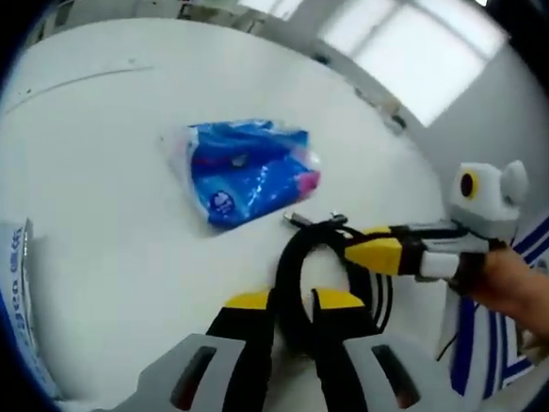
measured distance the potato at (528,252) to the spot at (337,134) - no potato visible
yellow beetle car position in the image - no yellow beetle car in view
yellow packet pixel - no yellow packet in view
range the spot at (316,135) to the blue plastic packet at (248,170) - 18.1 centimeters
